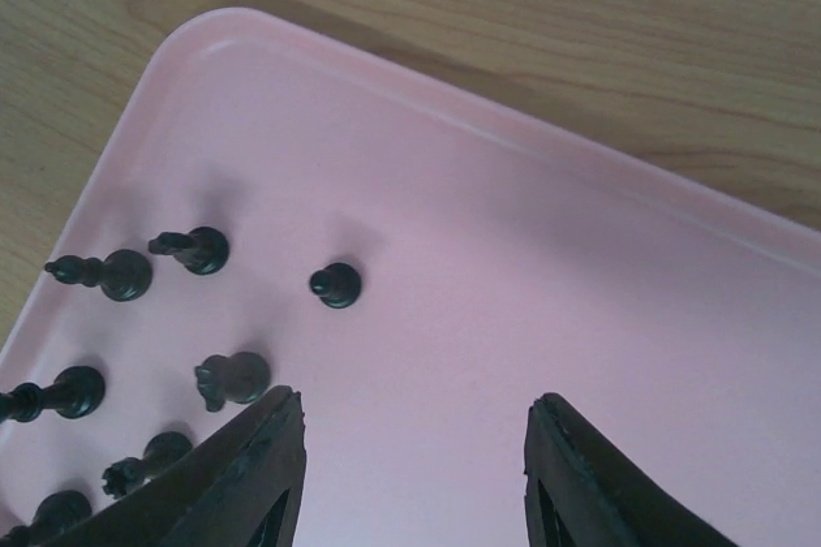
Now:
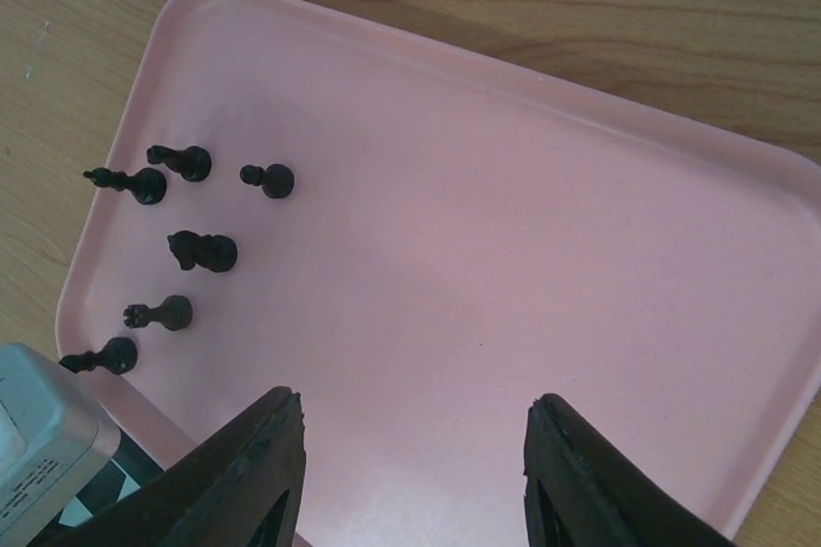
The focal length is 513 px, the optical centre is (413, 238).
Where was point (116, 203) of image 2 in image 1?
[66, 293]
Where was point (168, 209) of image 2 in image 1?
[154, 306]
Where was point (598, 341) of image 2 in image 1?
[779, 504]
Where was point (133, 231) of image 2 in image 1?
[92, 334]
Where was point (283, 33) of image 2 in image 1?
[343, 93]
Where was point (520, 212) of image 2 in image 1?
[675, 346]
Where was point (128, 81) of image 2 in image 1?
[87, 124]
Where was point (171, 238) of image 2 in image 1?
[200, 371]
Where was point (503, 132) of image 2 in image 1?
[651, 249]
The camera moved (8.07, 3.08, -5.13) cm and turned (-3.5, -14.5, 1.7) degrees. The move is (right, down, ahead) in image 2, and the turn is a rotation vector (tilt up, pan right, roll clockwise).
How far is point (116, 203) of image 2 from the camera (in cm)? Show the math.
Same point in image 1: (66, 293)
Lens distortion: small
Without the rotation = (66, 293) rotated by (3.5, 14.5, -1.7) degrees = (233, 264)
Disparity in x = 233 - 116 = 117 px
Pixels from centre = 233 - 413 = -180 px
Depth = (focal length × move right - pixels from centre × move ahead) / disparity = (513 × 8.07 - (-180) × (-5.13)) / 117 = (4139.91 - 923.4) / 117 = 3216.51 / 117 = 27.5 cm
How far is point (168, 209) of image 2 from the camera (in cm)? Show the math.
Same point in image 1: (154, 306)
Lens distortion: small
Without the rotation = (154, 306) rotated by (3.5, 14.5, -1.7) degrees = (304, 275)
Disparity in x = 304 - 168 = 136 px
Pixels from centre = 304 - 413 = -109 px
Depth = (focal length × move right - pixels from centre × move ahead) / disparity = (513 × 8.07 - (-109) × (-5.13)) / 136 = (4139.91 - 559.17) / 136 = 3580.74 / 136 = 26.3 cm
